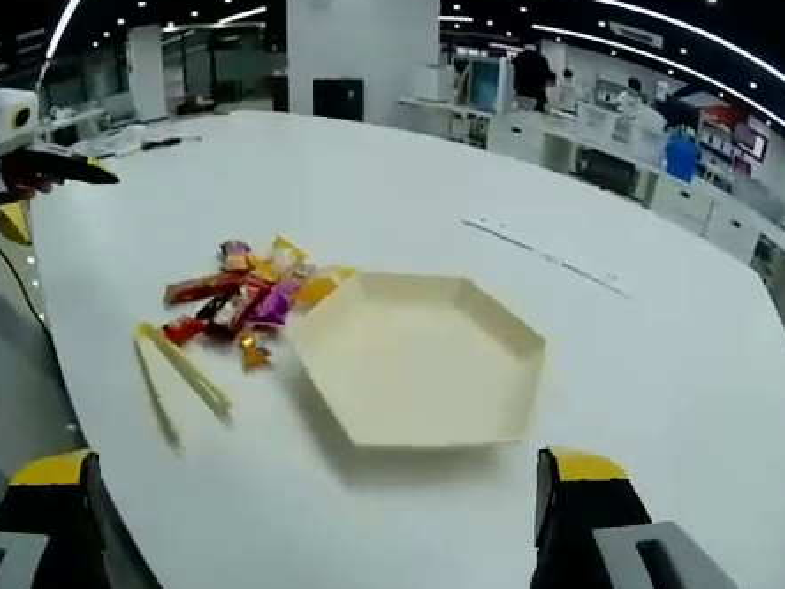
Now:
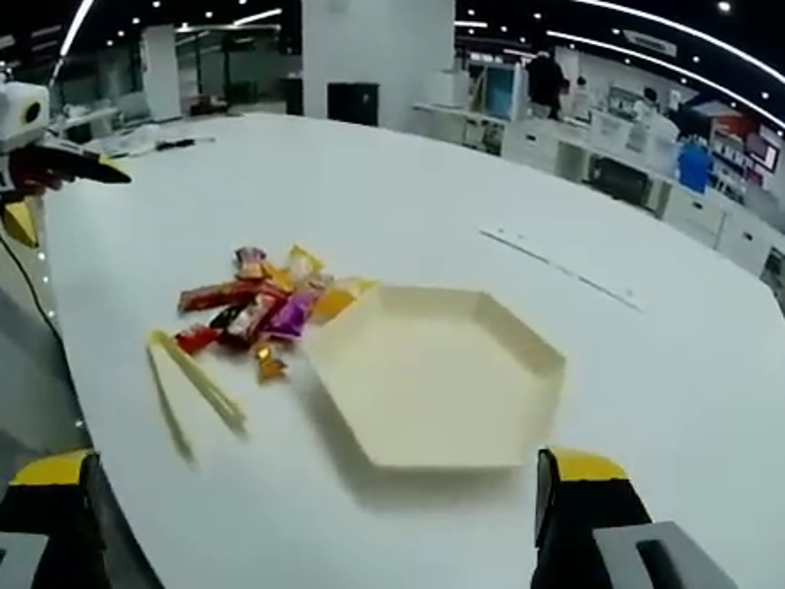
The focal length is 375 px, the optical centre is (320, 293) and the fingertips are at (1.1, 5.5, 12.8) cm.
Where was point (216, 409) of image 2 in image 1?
[203, 397]
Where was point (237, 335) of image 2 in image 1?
[223, 324]
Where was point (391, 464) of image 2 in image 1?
[373, 444]
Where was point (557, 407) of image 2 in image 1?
[538, 388]
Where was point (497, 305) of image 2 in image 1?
[479, 291]
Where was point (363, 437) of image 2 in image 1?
[346, 420]
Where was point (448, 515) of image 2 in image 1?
[433, 493]
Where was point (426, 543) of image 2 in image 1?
[412, 522]
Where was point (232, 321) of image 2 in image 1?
[217, 311]
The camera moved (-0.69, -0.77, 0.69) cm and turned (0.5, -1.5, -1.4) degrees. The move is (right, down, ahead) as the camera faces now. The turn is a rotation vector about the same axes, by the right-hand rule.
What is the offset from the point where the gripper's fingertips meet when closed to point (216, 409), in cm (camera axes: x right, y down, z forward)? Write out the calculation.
Same point in image 1: (203, 397)
Lens distortion: too large to triangulate
Depth by eye ≈ 27.6 cm
Right of the camera ≈ -8.2 cm
Down from the camera ≈ 9.1 cm
From the fingertips = (right, down, depth) - fingertips = (-8.2, 9.1, 27.6) - (1.1, 5.5, 12.8) = (-9.3, 3.6, 14.8) cm
Between the fingers? no
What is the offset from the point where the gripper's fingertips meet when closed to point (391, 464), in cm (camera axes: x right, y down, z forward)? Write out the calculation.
Same point in image 1: (373, 444)
Lens distortion: too large to triangulate
Depth by eye ≈ 20.4 cm
Right of the camera ≈ 4.2 cm
Down from the camera ≈ 10.2 cm
From the fingertips = (right, down, depth) - fingertips = (4.2, 10.2, 20.4) - (1.1, 5.5, 12.8) = (3.1, 4.7, 7.6) cm
Between the fingers? no
